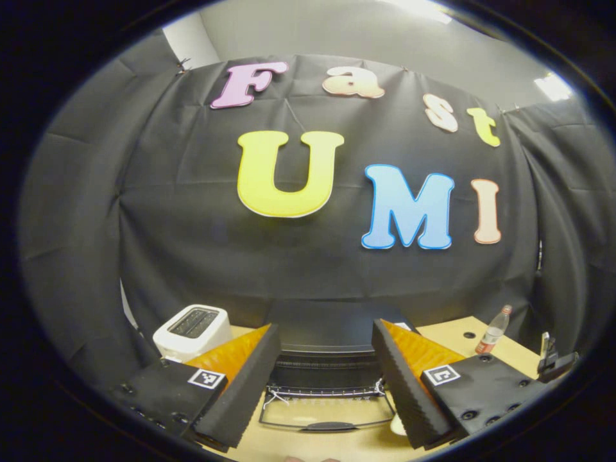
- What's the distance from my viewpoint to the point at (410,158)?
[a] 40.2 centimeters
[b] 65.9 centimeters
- b
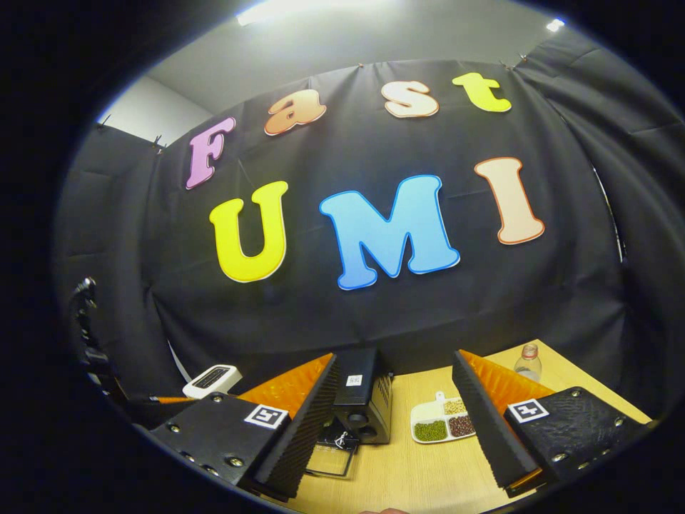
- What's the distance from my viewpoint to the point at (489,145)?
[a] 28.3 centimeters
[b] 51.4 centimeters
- b
